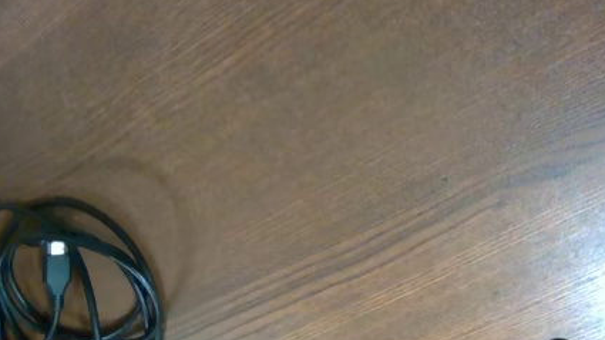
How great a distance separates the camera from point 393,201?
0.325 m

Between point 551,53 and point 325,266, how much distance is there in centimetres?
20.9

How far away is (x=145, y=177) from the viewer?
1.168 feet

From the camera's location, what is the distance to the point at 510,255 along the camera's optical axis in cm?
31.4

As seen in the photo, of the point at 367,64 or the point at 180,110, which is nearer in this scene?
the point at 367,64

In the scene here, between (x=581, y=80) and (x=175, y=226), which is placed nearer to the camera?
(x=581, y=80)

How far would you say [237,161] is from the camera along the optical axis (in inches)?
13.46

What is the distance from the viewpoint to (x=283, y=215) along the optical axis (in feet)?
1.115

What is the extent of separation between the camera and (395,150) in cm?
32.1

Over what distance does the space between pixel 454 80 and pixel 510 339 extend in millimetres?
187

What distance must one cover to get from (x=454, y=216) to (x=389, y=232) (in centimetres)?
4.7

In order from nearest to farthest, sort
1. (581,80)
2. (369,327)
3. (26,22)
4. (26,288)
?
(581,80), (369,327), (26,22), (26,288)

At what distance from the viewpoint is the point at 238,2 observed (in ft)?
1.084

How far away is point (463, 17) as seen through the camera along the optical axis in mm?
306

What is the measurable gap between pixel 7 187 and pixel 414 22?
341mm

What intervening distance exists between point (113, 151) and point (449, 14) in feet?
0.859

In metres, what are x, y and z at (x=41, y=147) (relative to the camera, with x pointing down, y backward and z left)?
(-0.018, -0.369, 0.205)

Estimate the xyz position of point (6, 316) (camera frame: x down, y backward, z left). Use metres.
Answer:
(0.124, -0.384, 0.250)

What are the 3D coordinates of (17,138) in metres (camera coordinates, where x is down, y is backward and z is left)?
(-0.025, -0.372, 0.226)

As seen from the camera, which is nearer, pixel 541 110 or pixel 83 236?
pixel 541 110

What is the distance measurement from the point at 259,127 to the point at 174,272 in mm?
133

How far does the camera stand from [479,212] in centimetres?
31.5

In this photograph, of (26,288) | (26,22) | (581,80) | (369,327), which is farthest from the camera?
(26,288)
